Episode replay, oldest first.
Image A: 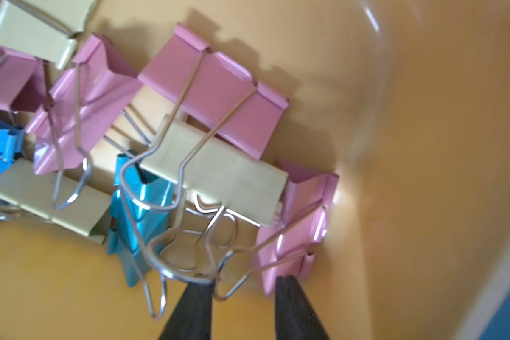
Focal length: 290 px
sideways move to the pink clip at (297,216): 24 millimetres right
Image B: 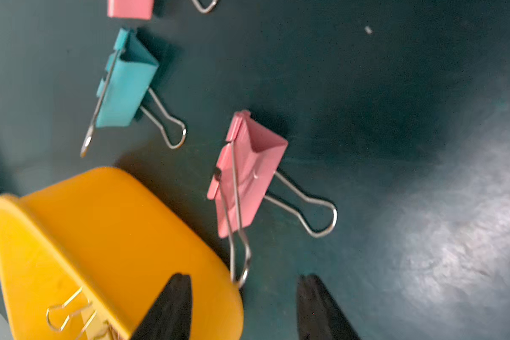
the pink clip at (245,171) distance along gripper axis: 40 millimetres
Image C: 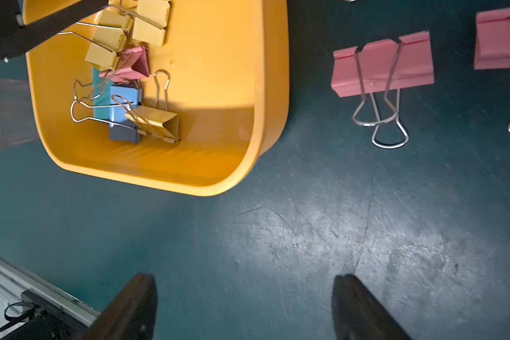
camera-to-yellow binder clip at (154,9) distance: 249 millimetres
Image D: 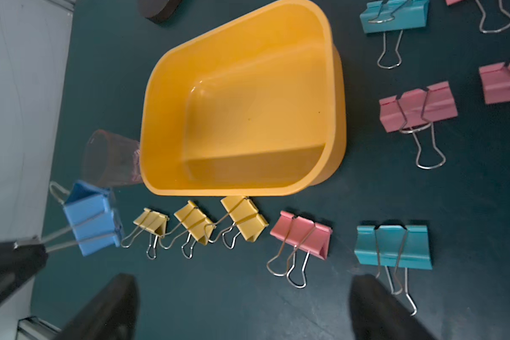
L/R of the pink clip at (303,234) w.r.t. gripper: right
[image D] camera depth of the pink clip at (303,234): 269 millimetres
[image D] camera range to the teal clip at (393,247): 226 millimetres
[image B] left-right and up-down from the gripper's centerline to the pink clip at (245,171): 3 millimetres right; 18 millimetres up
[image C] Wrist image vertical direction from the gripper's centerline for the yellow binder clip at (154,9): up
